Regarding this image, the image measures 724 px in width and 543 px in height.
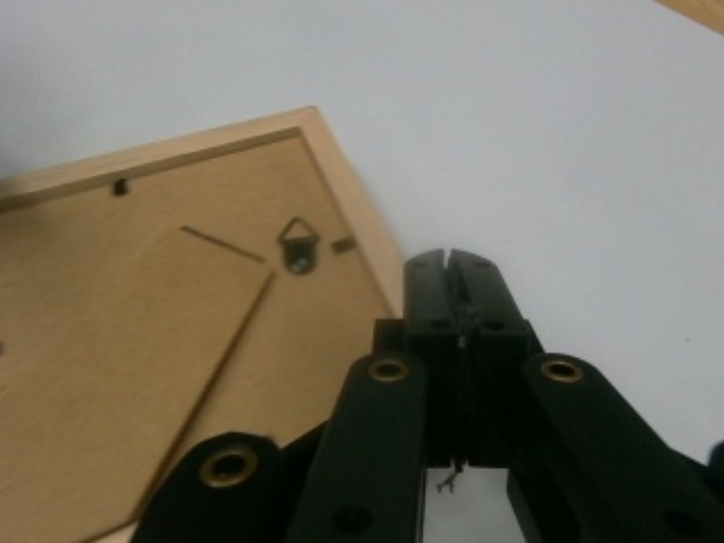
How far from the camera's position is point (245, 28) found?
0.253 metres

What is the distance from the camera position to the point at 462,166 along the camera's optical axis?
203 millimetres

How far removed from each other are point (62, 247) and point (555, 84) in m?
0.218

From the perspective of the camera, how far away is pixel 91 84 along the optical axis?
226 millimetres

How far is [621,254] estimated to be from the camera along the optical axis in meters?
0.179

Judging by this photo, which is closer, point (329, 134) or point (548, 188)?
point (329, 134)

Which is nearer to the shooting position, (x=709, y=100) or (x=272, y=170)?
(x=272, y=170)

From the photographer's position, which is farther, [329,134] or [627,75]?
[627,75]

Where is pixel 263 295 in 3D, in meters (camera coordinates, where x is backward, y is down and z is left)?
(-0.139, 0.007, 0.027)

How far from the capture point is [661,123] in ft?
0.723

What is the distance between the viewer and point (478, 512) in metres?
0.132

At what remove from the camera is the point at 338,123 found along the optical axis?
216 millimetres

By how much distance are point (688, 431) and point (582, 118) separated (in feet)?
0.468

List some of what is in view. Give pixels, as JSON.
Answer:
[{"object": "hanger", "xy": [299, 247]}]

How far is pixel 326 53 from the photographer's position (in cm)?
24.3

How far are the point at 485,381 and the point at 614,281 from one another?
12.2 centimetres

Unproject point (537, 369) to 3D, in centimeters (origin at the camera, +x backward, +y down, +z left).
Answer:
(-7.0, 1.4, -2.6)

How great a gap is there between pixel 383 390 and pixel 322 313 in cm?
7.2
